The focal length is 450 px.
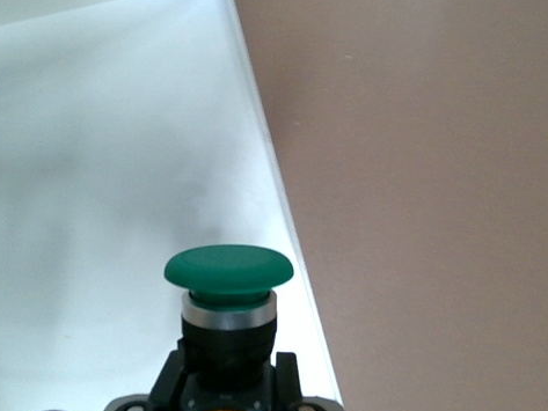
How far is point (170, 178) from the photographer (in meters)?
0.26

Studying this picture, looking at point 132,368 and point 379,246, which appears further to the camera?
point 379,246

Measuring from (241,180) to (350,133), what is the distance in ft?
0.37

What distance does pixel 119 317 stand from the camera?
25.7 cm

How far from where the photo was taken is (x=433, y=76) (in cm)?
34.5

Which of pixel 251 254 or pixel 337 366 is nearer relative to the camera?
pixel 251 254

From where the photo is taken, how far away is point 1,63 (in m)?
0.25

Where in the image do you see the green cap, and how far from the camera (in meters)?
(228, 268), 0.144 meters

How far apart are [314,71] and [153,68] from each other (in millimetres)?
127

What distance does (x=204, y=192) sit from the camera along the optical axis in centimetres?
26.2

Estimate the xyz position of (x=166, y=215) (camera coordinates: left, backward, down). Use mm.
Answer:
(63, -260, 6)

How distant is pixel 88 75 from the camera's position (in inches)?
10.11

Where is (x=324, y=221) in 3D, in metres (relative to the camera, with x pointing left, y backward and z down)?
(-0.038, -0.334, 0.012)

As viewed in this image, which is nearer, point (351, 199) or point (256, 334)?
point (256, 334)

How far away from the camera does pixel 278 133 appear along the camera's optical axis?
33.2 centimetres

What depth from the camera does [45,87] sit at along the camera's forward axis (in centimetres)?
25.4

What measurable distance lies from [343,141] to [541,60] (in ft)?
0.56

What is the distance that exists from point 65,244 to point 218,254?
141 millimetres
